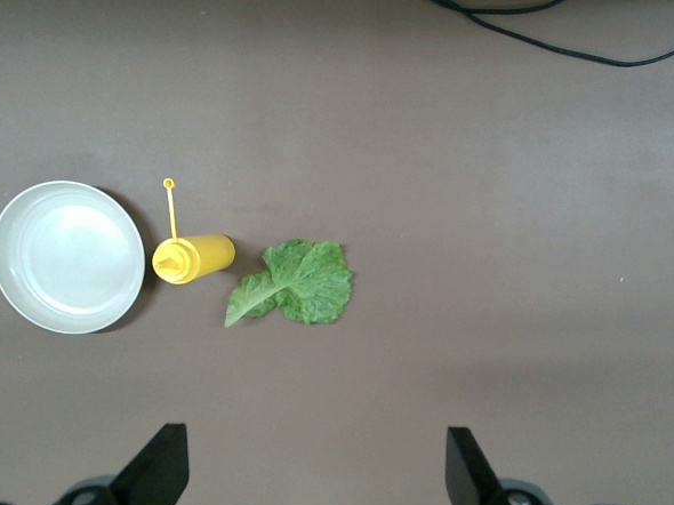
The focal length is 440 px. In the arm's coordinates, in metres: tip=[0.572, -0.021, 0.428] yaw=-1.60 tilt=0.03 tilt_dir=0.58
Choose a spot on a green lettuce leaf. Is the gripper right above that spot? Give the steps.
Green lettuce leaf: pixel (305, 282)
Where the gripper would land: (345, 293)
Offset right in the image: about -0.051 m
Offset up in the image: about 0.017 m
Image right, in the arm's axes = (cos(yaw), sin(yaw)) = (cos(-1.60), sin(-1.60)) = (-0.029, -1.000)
Image up, in the arm's axes = (-sin(yaw), cos(yaw)) = (1.000, -0.029)
Move = offset right * image right + offset up * image up = -0.051 * (-0.029, -1.000) + 0.017 * (1.000, -0.029) = (0.018, 0.051) m
Goal = tip + move = (0.572, -0.021) + (0.018, 0.051) = (0.590, 0.030) m
Length of the move = sqrt(0.018^2 + 0.051^2) = 0.054 m
Lined up (within 0.02 m)? 0.054 >= 0.02, so no
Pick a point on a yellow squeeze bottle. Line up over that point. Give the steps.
Yellow squeeze bottle: pixel (183, 259)
Where the gripper would land: (345, 293)
Offset right in the image: about -0.156 m
Offset up in the image: about 0.053 m
Image right, in the arm's axes = (cos(yaw), sin(yaw)) = (cos(-1.60), sin(-1.60)) = (-0.029, -1.000)
Image up, in the arm's axes = (-sin(yaw), cos(yaw)) = (1.000, -0.029)
Move = offset right * image right + offset up * image up = -0.156 * (-0.029, -1.000) + 0.053 * (1.000, -0.029) = (0.058, 0.154) m
Goal = tip + move = (0.572, -0.021) + (0.058, 0.154) = (0.630, 0.133) m
Length of the move = sqrt(0.058^2 + 0.154^2) = 0.165 m
Lined up to begin with (within 0.02 m)? 0.165 >= 0.02, so no
